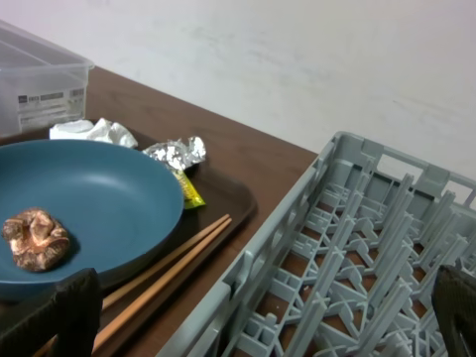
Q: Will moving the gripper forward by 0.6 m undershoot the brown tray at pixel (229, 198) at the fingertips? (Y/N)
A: N.
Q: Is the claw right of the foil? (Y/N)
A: Y.
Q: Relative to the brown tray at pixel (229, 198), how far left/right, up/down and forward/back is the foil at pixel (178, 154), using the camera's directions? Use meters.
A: 0.071 m left, 0.060 m up and 0.015 m forward.
